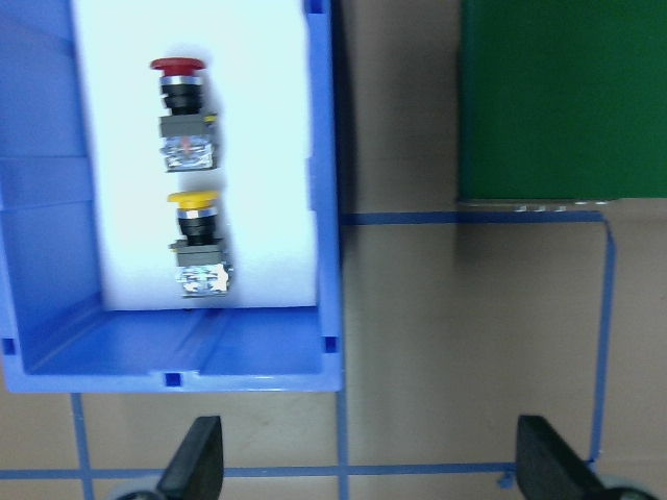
> Work out how far point (190,135) is from point (411,243). Use centimeters. Just the number.
19.9
> Find the depth of point (261,128). Use centimeters. Just the number.
36.6
> Measure point (261,128) to point (488,395), straight line. Use centimeters. Just the number.
31.1
> What depth would a depth sensor at the camera report for point (528,346)? Use centimeters. Just the number.
43.9
> please estimate depth for point (488,395)
Use centimeters. Just the number.
44.7
